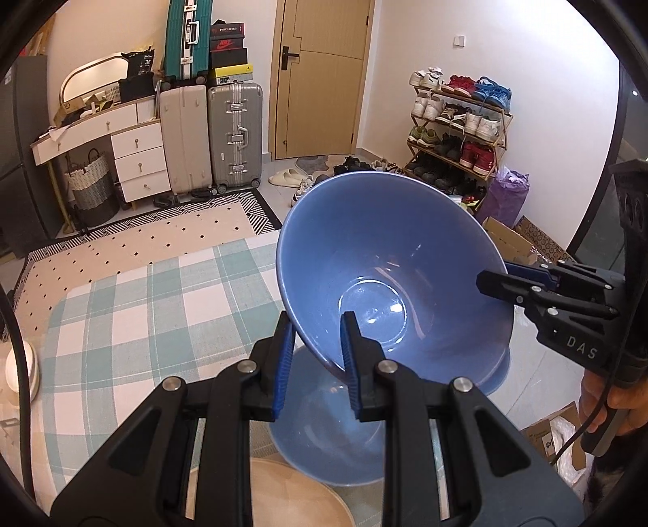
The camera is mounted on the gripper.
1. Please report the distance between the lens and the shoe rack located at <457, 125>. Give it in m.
1.47 m
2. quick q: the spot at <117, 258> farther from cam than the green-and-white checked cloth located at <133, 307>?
Yes
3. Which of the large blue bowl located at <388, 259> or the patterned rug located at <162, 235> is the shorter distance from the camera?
The large blue bowl
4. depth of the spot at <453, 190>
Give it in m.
1.76 m
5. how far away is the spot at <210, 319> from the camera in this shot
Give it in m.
0.48 m
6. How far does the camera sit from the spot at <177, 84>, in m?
1.39 m
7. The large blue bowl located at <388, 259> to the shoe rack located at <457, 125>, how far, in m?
1.86 m
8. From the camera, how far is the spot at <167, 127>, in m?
1.45 m
